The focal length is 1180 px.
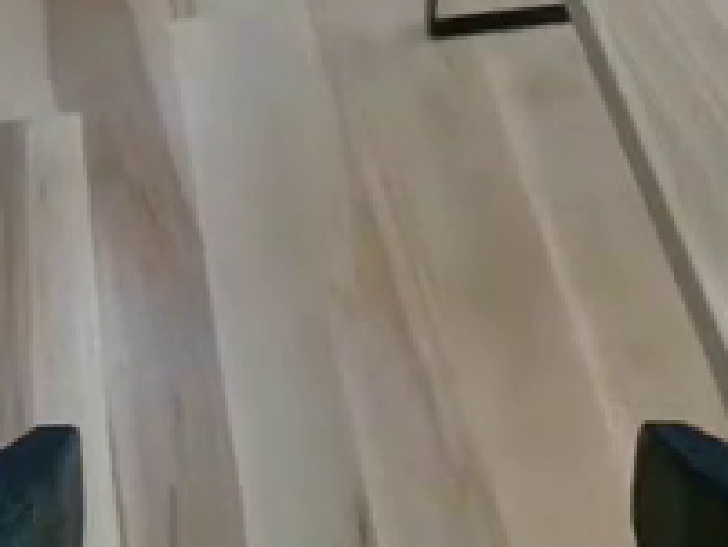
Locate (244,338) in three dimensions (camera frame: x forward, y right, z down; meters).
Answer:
(0.446, -0.046, 0.025)

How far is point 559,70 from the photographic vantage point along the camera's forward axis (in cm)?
53.0

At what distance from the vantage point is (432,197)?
1.601 feet

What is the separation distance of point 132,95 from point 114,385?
0.470ft

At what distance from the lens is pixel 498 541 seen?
0.41 m

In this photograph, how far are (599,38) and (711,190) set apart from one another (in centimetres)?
5.8

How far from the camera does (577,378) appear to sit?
1.459 feet

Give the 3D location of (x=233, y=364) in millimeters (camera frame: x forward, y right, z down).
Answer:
(440, -50, 34)

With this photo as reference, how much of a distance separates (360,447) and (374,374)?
30 millimetres

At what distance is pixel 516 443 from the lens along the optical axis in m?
0.43

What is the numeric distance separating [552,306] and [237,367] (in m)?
0.12

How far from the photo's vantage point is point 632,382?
0.45 metres

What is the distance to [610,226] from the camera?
485mm

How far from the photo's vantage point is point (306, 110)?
0.51m

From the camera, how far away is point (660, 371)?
44.9 cm

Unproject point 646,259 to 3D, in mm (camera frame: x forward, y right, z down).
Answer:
(477, 111, -6)

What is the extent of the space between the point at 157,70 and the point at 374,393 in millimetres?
184
